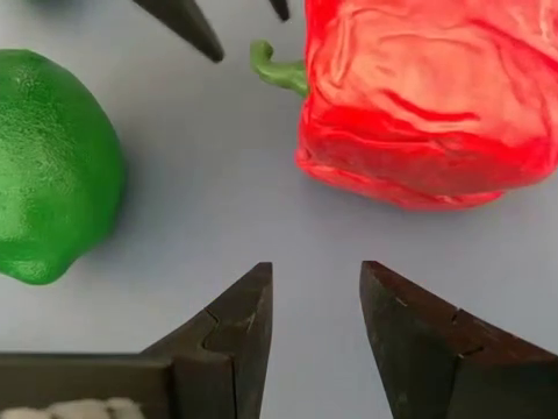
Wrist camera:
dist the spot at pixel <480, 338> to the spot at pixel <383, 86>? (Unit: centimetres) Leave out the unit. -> 5.7
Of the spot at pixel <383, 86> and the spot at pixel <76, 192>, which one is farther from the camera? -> spot at pixel <76, 192>
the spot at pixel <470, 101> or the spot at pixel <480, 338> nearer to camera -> spot at pixel <480, 338>
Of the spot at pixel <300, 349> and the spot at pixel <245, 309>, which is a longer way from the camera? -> spot at pixel <300, 349>
